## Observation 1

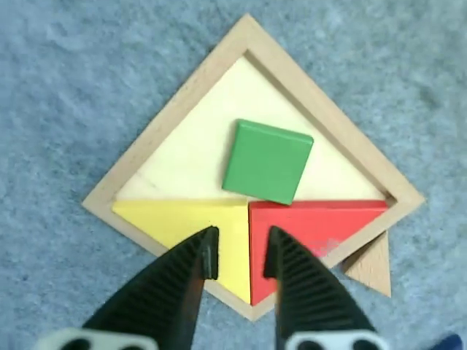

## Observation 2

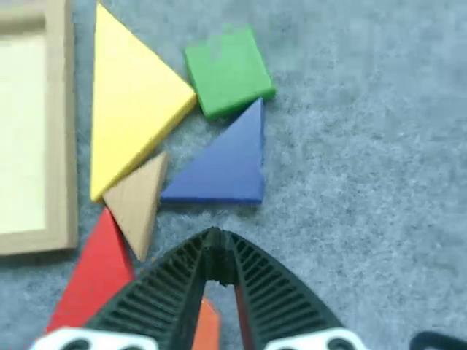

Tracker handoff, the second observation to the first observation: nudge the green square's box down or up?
down

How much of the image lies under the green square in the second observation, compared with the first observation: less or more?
more

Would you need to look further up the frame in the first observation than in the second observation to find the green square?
no

